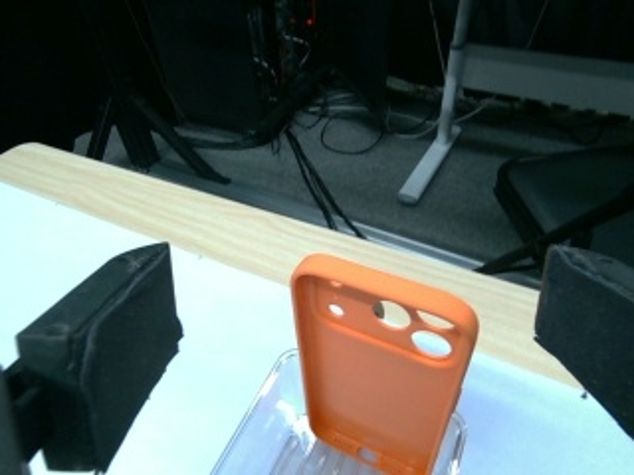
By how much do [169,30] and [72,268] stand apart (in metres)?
1.315

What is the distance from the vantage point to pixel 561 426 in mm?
271

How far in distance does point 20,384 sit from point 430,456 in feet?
0.663

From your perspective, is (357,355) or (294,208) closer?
(357,355)

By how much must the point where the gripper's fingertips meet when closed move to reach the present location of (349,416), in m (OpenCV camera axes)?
(0.009, 0.095, 0.130)

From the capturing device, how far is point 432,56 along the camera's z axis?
1.674 m

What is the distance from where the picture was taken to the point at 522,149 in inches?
64.98

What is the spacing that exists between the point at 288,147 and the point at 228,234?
4.386 ft

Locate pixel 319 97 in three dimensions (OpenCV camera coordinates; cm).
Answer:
(1.4, -65.3, 201.0)

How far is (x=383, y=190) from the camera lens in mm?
1508

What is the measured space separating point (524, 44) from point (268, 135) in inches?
39.78

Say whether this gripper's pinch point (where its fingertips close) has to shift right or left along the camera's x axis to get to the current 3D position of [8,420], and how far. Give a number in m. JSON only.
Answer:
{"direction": "left", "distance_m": 0.044}

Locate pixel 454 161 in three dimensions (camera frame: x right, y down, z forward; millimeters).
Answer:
(518, -287, 1614)

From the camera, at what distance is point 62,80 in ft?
4.381

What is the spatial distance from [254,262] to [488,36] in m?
1.531

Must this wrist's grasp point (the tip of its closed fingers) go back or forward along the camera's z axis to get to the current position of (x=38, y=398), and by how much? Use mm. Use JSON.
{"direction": "back", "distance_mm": 53}

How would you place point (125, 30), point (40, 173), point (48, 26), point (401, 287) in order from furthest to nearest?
point (125, 30)
point (48, 26)
point (40, 173)
point (401, 287)

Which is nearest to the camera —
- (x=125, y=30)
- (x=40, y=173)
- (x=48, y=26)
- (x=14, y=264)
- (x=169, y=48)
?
(x=14, y=264)

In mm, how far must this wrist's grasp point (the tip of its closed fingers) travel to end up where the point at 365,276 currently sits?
53

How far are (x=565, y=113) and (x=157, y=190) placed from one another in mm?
1864

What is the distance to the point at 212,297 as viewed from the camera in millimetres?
363

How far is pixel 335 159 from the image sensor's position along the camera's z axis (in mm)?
1662

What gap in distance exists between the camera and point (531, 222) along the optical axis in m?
0.753

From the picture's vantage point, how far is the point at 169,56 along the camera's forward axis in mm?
1519

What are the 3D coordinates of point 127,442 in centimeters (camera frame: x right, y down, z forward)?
(-12.3, 13.4, 27.9)

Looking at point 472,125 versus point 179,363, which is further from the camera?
point 472,125

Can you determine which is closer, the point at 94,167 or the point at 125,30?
the point at 94,167
